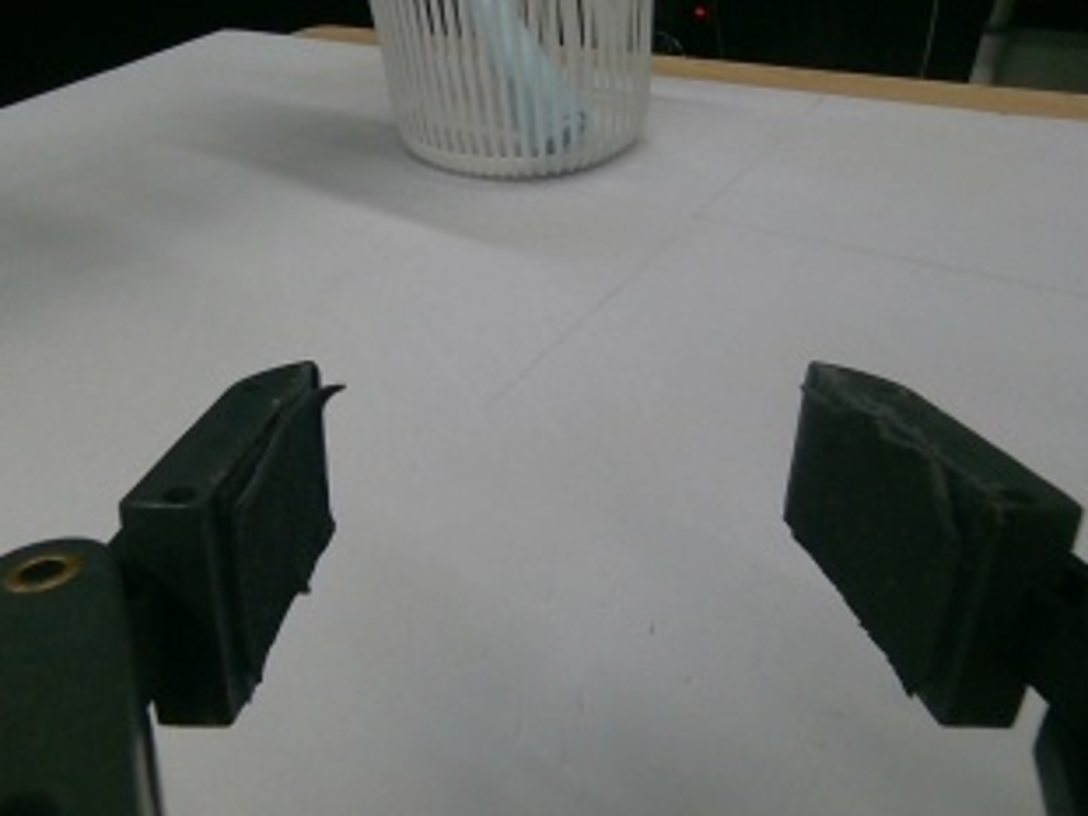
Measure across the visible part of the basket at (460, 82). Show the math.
Actual span ≈ 11.8 cm
Edges: (386, 77), (648, 77)
Apparent span = 648 - 386 = 262 px
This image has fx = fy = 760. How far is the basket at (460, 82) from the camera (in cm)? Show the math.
Depth = focal length · actual span / apparent span = 760 · 11.8 / 262 = 34.2 cm
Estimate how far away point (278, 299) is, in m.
0.281
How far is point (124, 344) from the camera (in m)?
0.268
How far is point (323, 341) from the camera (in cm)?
25.7
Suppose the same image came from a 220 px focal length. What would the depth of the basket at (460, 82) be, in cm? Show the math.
Depth = focal length · actual span / apparent span = 220 · 11.8 / 262 = 9.9 cm
